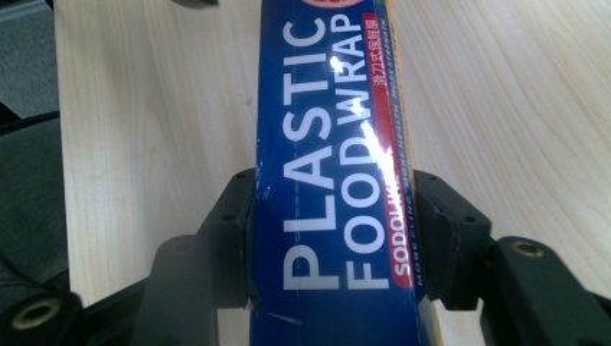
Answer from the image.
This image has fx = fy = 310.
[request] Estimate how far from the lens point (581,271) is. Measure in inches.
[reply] 8 inches
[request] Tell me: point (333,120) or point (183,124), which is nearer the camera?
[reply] point (333,120)
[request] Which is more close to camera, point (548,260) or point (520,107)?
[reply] point (548,260)
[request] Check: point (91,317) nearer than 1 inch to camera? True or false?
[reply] false
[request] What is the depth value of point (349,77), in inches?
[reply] 3 inches
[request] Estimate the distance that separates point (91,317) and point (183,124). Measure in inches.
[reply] 8 inches
